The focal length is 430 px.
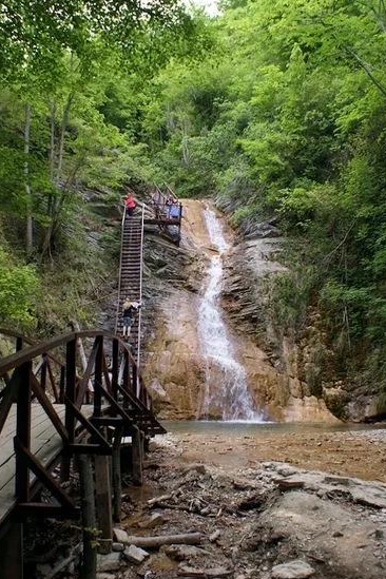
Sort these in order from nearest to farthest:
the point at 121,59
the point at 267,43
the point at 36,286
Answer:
1. the point at 121,59
2. the point at 36,286
3. the point at 267,43

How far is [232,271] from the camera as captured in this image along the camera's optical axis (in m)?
19.3

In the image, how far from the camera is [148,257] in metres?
18.9

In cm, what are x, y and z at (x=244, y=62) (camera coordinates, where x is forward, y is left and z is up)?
(2376, -275, 1223)

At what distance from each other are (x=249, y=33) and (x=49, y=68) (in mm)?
10685

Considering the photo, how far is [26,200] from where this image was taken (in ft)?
20.1

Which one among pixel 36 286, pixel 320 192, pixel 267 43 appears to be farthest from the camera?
pixel 320 192

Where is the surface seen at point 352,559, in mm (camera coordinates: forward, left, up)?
(3655, -1358, -2297)

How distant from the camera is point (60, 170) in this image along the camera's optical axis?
1548 cm

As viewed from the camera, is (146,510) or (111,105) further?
(111,105)

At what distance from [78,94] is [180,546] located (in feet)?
43.8

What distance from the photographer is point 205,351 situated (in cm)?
1529

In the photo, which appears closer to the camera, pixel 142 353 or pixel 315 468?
pixel 315 468

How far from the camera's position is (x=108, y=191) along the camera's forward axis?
2015 cm

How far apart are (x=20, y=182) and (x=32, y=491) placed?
15.1 feet

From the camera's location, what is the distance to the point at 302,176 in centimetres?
1977

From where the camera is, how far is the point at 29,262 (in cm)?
1476

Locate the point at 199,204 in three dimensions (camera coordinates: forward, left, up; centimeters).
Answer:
(2702, -41, 530)

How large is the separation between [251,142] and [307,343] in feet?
31.3

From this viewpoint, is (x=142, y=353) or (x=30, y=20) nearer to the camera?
(x=30, y=20)

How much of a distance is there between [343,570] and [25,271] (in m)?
7.95

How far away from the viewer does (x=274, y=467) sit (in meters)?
7.06

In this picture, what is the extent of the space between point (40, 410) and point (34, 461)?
2.94 metres
